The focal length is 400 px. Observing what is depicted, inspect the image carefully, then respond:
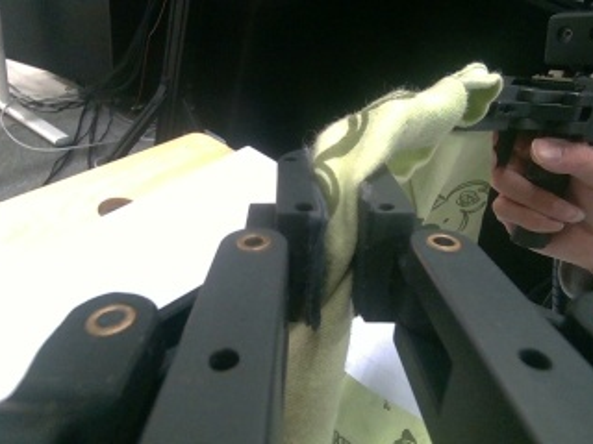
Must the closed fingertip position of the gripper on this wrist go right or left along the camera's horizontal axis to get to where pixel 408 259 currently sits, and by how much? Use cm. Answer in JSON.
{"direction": "right", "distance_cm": 1.7}

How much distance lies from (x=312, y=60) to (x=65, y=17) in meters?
1.03

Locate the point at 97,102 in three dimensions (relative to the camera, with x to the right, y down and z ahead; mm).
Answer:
(-903, -542, 1818)

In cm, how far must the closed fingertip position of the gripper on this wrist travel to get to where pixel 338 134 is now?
2.1

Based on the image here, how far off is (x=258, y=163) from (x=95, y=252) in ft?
0.99

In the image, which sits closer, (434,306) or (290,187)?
(434,306)

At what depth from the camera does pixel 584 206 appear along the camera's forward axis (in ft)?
0.81

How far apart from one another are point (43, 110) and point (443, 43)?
1603 millimetres

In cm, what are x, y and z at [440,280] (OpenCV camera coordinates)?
(2.5, 1.0, 6.9)

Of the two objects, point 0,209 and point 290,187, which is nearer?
point 290,187

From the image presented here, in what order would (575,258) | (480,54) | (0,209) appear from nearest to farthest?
(575,258) < (0,209) < (480,54)

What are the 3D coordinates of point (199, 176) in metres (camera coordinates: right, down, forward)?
(-0.135, -0.063, 0.560)

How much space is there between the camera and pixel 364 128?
0.11 m

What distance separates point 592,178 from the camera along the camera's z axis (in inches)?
8.86

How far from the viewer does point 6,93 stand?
161.3 cm

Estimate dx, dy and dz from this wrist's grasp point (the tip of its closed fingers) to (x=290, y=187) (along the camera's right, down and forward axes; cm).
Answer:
(-0.7, -0.4, -0.9)

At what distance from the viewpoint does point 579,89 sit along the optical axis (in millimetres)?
214

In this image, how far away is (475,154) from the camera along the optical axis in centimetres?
21.7

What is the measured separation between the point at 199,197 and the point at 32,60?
1731 millimetres

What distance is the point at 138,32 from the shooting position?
5.123 feet

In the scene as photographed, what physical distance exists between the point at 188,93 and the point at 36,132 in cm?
61.1

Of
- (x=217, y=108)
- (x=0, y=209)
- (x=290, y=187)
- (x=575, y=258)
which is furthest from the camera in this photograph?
(x=217, y=108)

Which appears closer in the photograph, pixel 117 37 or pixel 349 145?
pixel 349 145

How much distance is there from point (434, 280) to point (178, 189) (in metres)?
0.49

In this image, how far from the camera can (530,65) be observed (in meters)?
1.02

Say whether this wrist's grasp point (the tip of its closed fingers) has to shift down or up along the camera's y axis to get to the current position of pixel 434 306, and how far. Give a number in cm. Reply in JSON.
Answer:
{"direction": "down", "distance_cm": 1.9}

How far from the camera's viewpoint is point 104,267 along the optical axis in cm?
39.1
